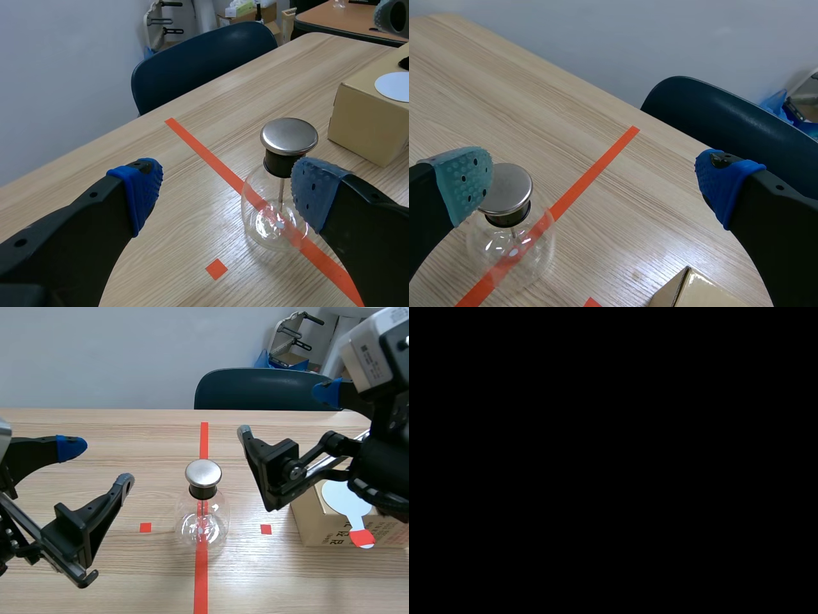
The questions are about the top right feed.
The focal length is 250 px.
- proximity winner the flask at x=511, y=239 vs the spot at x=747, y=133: the flask at x=511, y=239
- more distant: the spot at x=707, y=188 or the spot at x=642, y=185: the spot at x=642, y=185
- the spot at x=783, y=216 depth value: 2.7 inches
